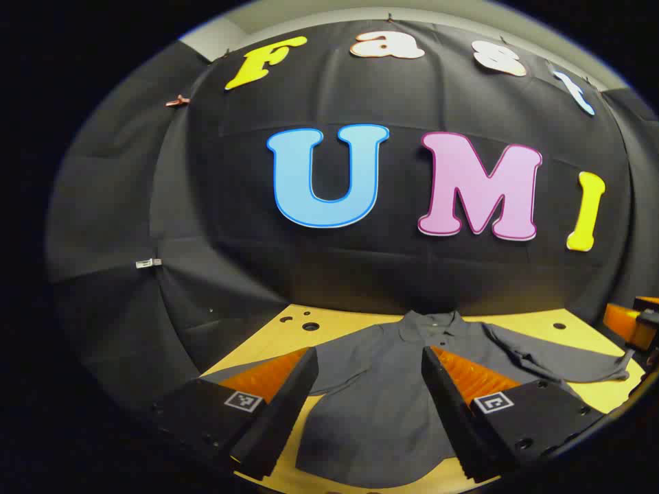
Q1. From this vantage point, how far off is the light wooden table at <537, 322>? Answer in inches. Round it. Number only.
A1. 17

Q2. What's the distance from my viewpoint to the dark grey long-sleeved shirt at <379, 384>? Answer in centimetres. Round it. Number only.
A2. 36

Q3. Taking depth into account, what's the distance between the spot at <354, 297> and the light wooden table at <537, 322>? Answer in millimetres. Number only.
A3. 636

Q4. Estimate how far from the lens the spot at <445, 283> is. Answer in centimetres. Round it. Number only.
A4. 58

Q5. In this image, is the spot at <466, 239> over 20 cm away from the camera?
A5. yes

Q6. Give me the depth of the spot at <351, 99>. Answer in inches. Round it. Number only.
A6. 18

